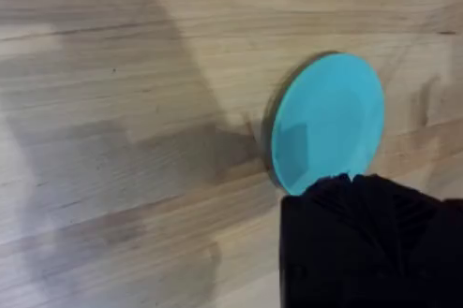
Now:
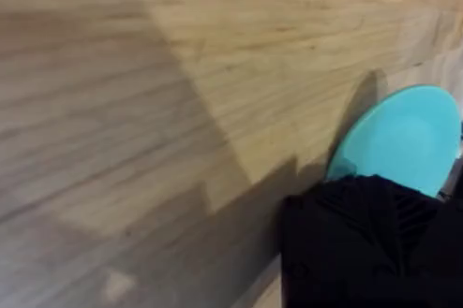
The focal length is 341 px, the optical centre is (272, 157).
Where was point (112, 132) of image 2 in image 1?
[103, 9]
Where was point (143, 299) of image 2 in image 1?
[127, 118]
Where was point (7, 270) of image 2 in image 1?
[52, 59]
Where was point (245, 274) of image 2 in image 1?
[216, 150]
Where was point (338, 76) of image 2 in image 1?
[303, 18]
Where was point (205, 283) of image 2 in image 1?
[176, 135]
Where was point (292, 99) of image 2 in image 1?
[246, 24]
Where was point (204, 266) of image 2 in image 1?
[174, 121]
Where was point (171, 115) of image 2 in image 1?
[139, 9]
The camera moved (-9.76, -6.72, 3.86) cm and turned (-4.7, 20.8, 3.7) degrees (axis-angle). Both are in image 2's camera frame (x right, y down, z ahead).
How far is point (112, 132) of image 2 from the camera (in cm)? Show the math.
Same point in image 1: (103, 9)
Lens distortion: small
Without the rotation = (103, 9) rotated by (4.7, -20.8, -3.7) degrees = (-127, -62)
Shift in x = -127 − 112 = -239 px
Pixels from centre = -127 − 272 = -399 px
Depth = (focal length × move right − pixels from centre × move ahead) / shift = (341 × (-9.76) − (-399) × 3.86) / (-239) = (-3328.16 − (-1540.14)) / (-239) = -1788.02 / (-239) = 7.5 cm
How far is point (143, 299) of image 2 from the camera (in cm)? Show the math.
Same point in image 1: (127, 118)
Lens distortion: small
Without the rotation = (127, 118) rotated by (4.7, -20.8, -3.7) degrees = (-64, 91)
Shift in y = 91 − 299 = -208 px
Pixels from centre = 91 − 157 = -66 px
Depth = (focal length × move down − pixels from centre × move ahead) / shift = (341 × (-6.72) − (-66) × 3.86) / (-208) = (-2291.52 − (-254.76)) / (-208) = -2036.76 / (-208) = 9.8 cm
